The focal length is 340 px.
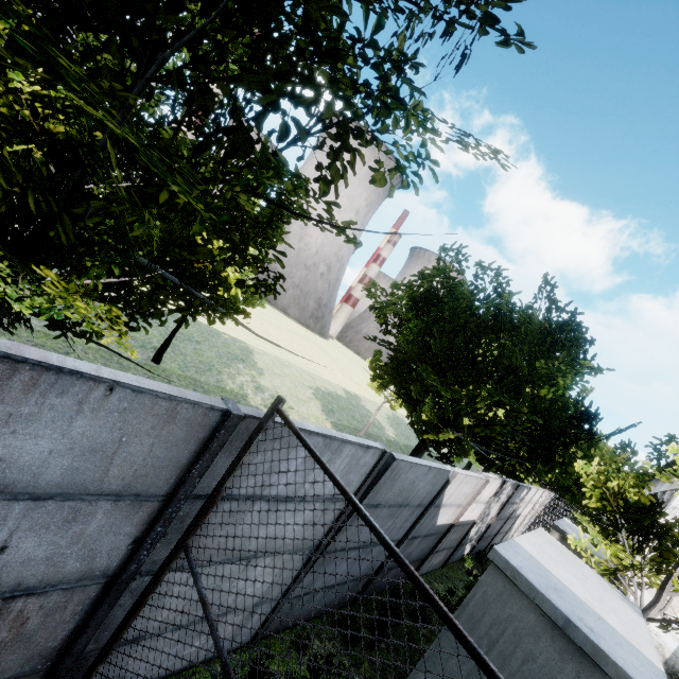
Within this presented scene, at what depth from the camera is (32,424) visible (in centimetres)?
207

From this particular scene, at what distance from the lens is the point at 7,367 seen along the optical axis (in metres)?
1.87

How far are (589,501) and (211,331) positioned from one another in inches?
779

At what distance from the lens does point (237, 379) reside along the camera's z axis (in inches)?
638

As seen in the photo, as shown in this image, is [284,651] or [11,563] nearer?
[11,563]

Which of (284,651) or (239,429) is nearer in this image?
(239,429)

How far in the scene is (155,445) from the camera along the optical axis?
2658mm

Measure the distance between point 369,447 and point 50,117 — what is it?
17.1 feet

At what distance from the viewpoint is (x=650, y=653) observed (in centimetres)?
511

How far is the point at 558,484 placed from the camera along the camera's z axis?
24.2 meters

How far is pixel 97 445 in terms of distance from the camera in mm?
2375

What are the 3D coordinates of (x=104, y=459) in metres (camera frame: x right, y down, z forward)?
(-1.70, 0.87, 2.46)

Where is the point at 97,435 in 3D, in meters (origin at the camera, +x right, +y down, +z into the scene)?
(-1.67, 0.66, 2.34)

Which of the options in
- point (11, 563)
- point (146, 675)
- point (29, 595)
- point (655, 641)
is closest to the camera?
point (11, 563)

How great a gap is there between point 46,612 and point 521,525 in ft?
81.5

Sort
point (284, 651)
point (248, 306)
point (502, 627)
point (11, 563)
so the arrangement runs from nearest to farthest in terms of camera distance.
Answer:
point (11, 563), point (502, 627), point (284, 651), point (248, 306)

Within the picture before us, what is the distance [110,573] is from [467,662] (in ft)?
16.1

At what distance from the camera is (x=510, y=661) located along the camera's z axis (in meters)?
4.54

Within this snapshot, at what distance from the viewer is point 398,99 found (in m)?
2.38

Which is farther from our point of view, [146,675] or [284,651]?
[284,651]

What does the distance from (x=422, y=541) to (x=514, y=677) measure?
404 centimetres

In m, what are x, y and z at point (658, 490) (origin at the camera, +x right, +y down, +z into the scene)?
(23.20, 11.00, 24.70)

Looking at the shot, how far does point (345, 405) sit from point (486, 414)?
1613 cm
